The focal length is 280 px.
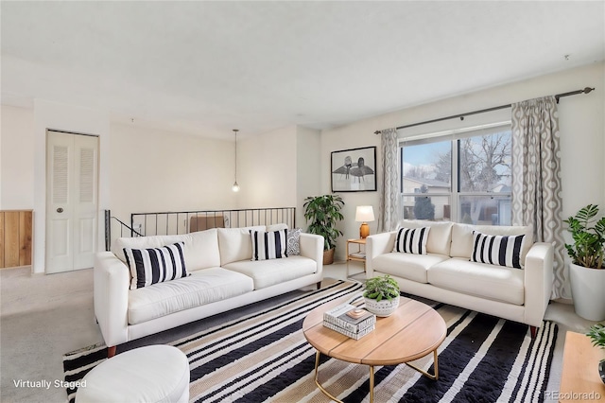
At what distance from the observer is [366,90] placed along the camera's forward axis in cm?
366

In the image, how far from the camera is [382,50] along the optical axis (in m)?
2.65

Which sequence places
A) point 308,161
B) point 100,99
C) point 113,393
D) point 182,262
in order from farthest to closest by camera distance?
point 308,161, point 100,99, point 182,262, point 113,393

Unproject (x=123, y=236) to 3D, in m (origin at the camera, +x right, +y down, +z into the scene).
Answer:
(-3.43, 0.66, 5.37)

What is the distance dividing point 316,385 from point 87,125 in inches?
198

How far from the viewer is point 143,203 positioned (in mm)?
5617

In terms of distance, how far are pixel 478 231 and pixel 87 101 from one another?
556 centimetres

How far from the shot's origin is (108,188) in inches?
182

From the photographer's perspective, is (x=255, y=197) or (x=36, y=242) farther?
(x=255, y=197)

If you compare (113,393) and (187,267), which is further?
(187,267)

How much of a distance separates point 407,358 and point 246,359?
3.85 feet

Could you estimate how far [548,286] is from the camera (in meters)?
2.69

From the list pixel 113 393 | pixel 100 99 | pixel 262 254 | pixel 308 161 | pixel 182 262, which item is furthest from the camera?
pixel 308 161

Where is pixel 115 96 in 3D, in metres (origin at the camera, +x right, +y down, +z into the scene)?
(-2.56, -1.44, 3.84)

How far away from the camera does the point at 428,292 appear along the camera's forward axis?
3.00 meters

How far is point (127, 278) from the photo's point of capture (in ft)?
6.93

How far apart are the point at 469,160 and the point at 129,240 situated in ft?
14.0

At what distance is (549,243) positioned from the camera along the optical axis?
2.99 m

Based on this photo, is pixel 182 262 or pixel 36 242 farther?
pixel 36 242

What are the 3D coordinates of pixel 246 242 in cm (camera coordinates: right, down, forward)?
(-69, 50, 343)

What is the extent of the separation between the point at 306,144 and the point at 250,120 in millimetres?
1152

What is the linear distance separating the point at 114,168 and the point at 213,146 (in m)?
2.08

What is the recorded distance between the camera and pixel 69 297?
328 cm
